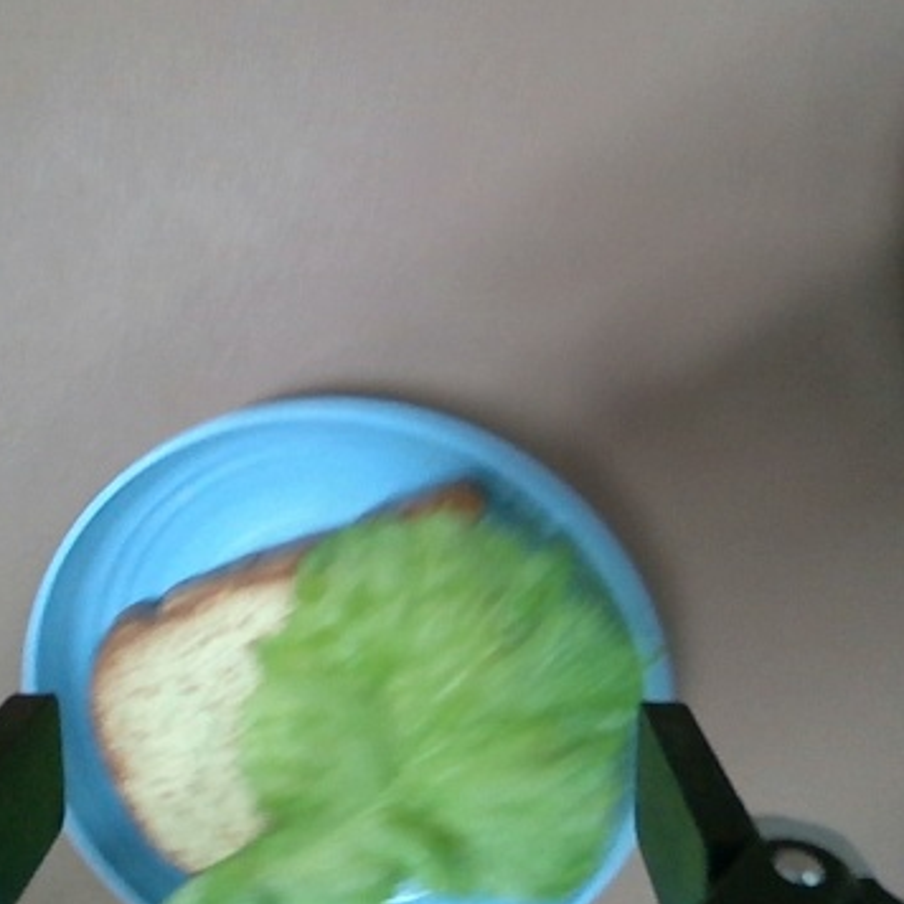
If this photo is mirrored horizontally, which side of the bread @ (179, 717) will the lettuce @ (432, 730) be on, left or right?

left

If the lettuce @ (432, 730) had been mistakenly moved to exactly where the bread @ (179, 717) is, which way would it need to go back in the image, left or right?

right

